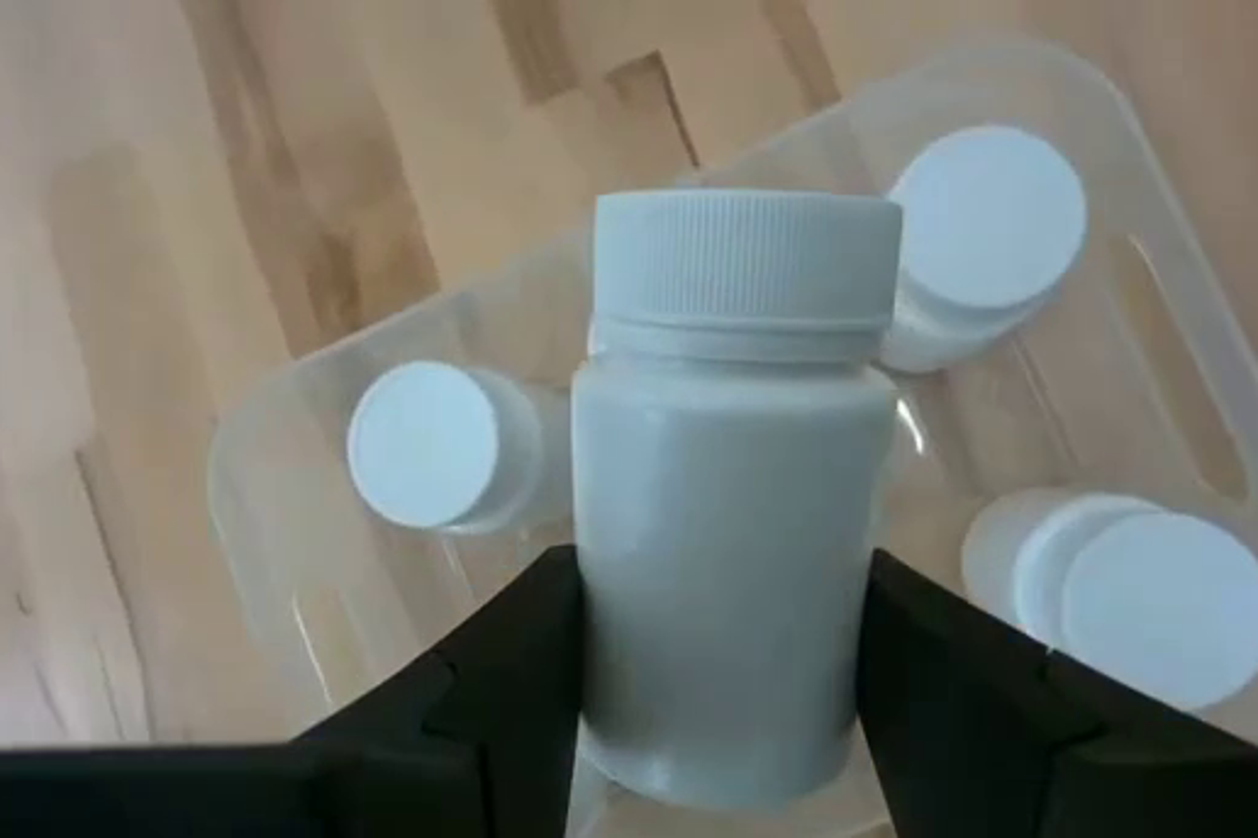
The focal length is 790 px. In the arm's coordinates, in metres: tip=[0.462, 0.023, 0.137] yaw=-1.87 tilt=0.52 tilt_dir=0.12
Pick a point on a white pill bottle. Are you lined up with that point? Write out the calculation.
White pill bottle: pixel (727, 488)
Where the gripper would land: (716, 584)
Offset right in the image ≈ 0.006 m
Offset up in the image ≈ 0.011 m
Image right, in the arm's axes = (cos(yaw), sin(yaw)) = (cos(-1.87), sin(-1.87)) = (-0.295, -0.956)
Image up, in the arm's axes = (-sin(yaw), cos(yaw)) = (0.956, -0.295)
Move = offset right × image right + offset up × image up = 0.006 × (-0.295, -0.956) + 0.011 × (0.956, -0.295) = (0.009, -0.009) m
New position = tip + move = (0.462, 0.023) + (0.009, -0.009) = (0.471, 0.014) m
Distance to move = √(0.009² + (-0.009)²) = 0.013 m
Lined up (within 0.02 m)? 0.013 < 0.02, so yes
